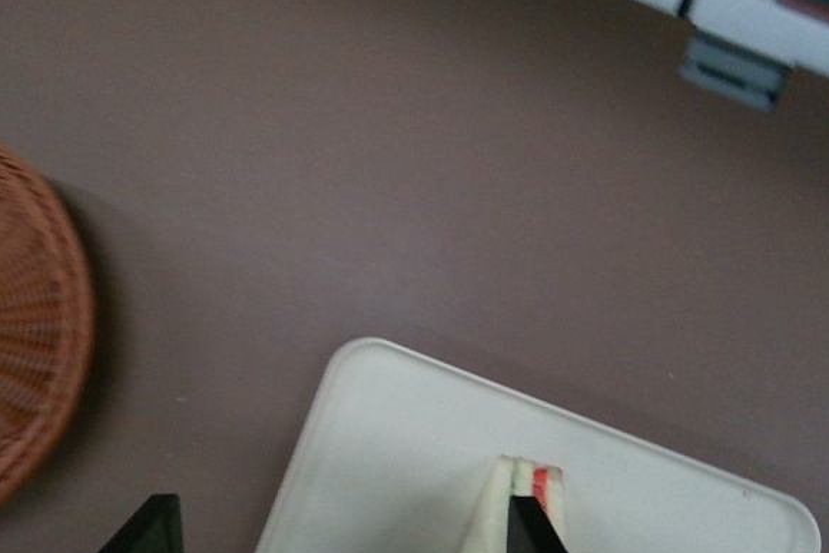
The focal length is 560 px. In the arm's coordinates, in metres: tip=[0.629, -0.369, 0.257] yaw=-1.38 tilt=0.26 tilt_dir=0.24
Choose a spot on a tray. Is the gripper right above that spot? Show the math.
Tray: at (387, 449)
Spot straight below the gripper: (377, 427)
Error right in the image ≈ 0.007 m
Error up in the image ≈ -0.016 m
Image right, in the arm's axes = (cos(yaw), sin(yaw)) = (cos(-1.38), sin(-1.38)) = (0.190, -0.982)
Image up, in the arm's axes = (-sin(yaw), cos(yaw)) = (0.982, 0.190)
Move = error right × image right + error up × image up = 0.007 × (0.190, -0.982) + (-0.016) × (0.982, 0.190) = (-0.014, -0.010) m
New position = tip + move = (0.629, -0.369) + (-0.014, -0.010) = (0.615, -0.379) m
Distance to move = √((-0.014)² + (-0.010)²) = 0.017 m
Lined up (within 0.02 m)? 0.017 < 0.02, so yes
